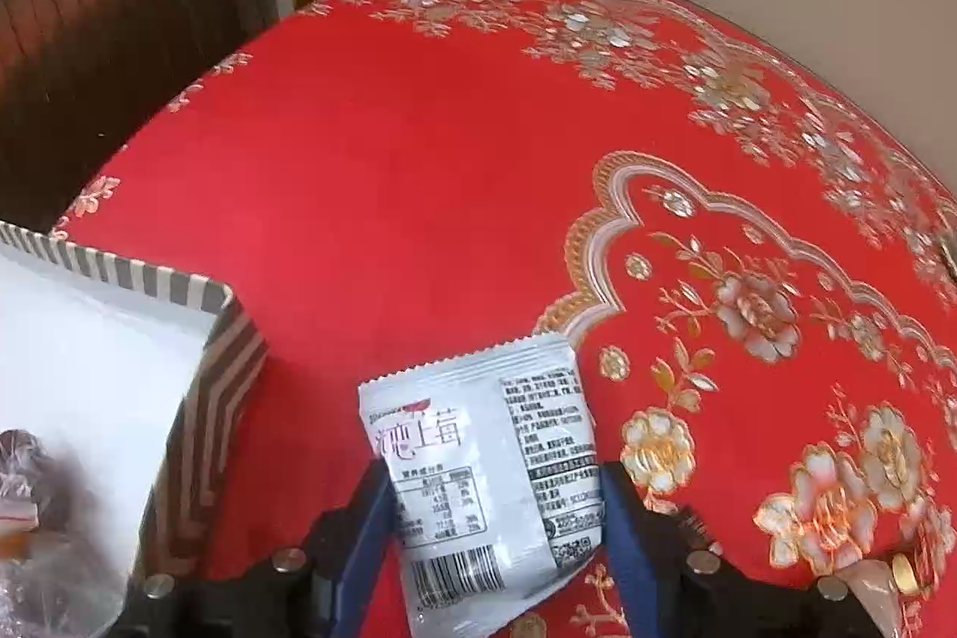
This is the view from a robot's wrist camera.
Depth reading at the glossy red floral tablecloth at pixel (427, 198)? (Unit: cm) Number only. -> 16.6
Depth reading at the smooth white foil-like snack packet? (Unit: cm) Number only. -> 10.9
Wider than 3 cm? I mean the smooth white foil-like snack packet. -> yep
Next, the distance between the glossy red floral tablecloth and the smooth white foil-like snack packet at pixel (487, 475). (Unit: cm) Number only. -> 10.8
